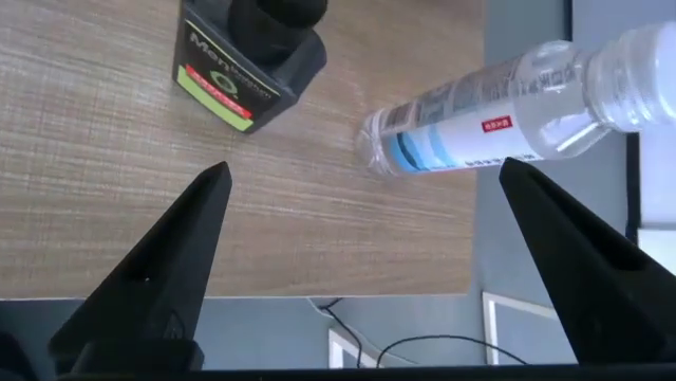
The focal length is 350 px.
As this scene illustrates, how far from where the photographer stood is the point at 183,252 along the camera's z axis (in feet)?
0.28

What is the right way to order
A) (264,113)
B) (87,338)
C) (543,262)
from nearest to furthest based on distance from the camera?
(87,338)
(543,262)
(264,113)

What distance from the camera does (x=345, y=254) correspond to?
11.45 inches

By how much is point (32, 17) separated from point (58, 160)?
80mm

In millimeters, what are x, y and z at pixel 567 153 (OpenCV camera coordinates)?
(112, -16, 166)

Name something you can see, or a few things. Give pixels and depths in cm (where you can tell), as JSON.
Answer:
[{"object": "clear water bottle", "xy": [496, 106]}, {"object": "black pump bottle", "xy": [248, 58], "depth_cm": 15.3}]

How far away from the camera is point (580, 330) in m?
0.08

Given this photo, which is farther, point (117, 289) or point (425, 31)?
point (425, 31)

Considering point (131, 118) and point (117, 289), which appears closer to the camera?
point (117, 289)

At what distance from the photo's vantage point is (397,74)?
0.32 m

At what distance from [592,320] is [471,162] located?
134 millimetres

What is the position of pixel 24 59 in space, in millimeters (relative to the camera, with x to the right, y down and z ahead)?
(-173, -71, 191)

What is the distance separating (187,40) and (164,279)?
130 mm

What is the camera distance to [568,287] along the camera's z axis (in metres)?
0.09

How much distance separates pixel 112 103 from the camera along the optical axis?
8.33 inches

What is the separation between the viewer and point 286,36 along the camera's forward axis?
13.5 cm

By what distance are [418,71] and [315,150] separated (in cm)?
13.7

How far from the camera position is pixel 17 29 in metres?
0.19
